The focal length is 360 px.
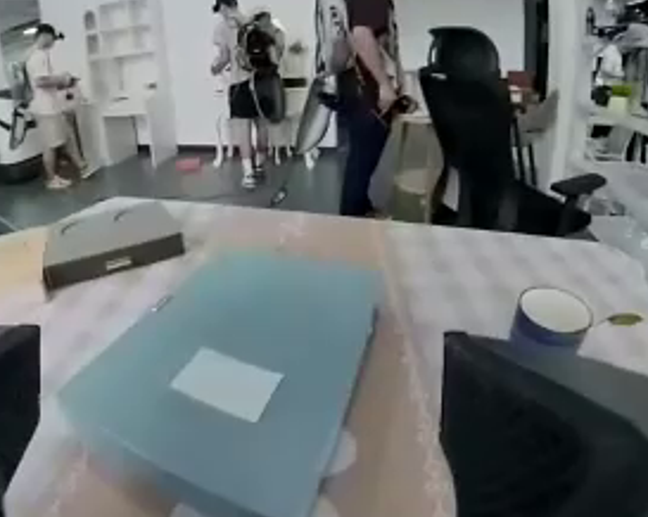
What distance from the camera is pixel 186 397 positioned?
30.4 cm

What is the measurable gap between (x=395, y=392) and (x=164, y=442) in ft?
0.772

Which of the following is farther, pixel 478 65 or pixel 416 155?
pixel 416 155

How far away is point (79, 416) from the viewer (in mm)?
268

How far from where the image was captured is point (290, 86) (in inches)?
123.44

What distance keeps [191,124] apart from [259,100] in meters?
1.419

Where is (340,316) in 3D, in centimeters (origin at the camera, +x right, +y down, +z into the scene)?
(1.9, 6.4, 41.1)

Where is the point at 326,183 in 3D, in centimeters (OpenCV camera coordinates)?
(3.1, -61.0, 296.4)

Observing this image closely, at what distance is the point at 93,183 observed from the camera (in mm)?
2988

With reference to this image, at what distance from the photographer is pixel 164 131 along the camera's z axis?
350.5 cm

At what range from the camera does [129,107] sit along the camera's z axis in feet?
10.339

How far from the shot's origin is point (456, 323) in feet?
1.608

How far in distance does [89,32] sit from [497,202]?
425.9 centimetres

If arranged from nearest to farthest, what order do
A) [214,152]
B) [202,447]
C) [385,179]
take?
1. [202,447]
2. [385,179]
3. [214,152]

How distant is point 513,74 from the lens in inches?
197.91

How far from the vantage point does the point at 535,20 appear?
5240mm

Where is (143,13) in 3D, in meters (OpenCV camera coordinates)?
(-1.838, -2.550, 2.834)

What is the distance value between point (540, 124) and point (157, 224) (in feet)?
8.673

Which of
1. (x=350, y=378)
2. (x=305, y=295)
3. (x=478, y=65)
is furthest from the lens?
(x=478, y=65)

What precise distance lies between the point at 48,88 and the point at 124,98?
0.835 metres

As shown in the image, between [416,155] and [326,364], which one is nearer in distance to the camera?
[326,364]

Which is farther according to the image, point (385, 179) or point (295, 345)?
point (385, 179)

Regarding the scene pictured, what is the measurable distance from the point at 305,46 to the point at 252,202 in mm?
1697
